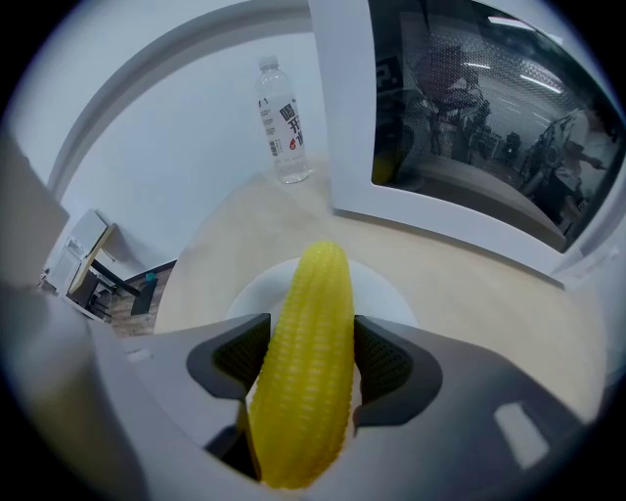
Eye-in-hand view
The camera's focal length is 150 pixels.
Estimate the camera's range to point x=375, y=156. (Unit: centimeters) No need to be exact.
11 centimeters

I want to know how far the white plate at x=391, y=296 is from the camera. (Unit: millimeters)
109 millimeters

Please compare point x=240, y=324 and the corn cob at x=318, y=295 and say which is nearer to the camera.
Point x=240, y=324

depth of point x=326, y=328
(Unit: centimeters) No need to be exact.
8 centimeters

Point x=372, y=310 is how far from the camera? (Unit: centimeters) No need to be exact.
10 centimeters

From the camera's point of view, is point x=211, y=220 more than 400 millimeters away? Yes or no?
No

